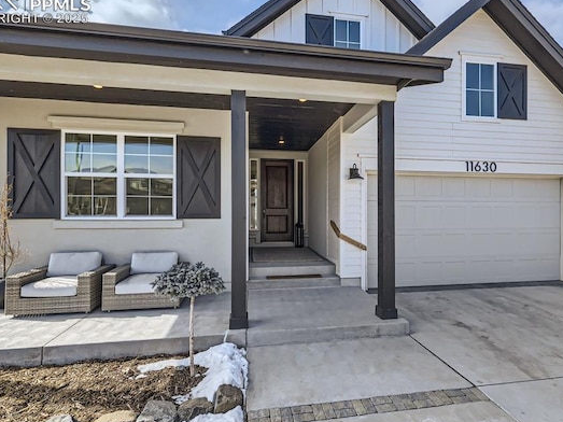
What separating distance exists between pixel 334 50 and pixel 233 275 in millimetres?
2806

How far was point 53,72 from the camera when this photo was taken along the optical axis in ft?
11.8

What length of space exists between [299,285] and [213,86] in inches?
136

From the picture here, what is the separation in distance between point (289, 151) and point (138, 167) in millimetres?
4241

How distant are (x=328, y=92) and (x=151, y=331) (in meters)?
3.54

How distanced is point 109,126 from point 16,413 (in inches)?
159

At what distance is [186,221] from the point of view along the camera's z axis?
554cm

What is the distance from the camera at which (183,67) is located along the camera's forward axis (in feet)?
12.1

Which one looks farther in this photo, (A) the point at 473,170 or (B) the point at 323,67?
(A) the point at 473,170

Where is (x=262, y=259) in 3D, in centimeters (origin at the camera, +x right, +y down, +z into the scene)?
(-38, 100, 653)

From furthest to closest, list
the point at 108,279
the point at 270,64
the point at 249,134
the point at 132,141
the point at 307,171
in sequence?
the point at 307,171 > the point at 249,134 > the point at 132,141 > the point at 108,279 > the point at 270,64

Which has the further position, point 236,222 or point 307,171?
point 307,171

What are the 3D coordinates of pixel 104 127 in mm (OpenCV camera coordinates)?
(-2784, -1321, 5296)

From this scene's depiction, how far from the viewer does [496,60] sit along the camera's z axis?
6190 millimetres

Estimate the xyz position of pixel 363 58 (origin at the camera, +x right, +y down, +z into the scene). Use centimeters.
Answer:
(94, -174, 364)

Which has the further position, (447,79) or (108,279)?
(447,79)

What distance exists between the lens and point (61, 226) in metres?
5.27

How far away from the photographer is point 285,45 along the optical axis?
3509 mm

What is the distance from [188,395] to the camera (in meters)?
2.68

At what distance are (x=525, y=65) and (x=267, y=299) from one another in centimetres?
684

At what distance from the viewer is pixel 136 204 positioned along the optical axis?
554cm

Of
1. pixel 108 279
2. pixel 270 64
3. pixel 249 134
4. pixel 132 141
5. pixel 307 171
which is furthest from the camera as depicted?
pixel 307 171

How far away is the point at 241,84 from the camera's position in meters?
3.81
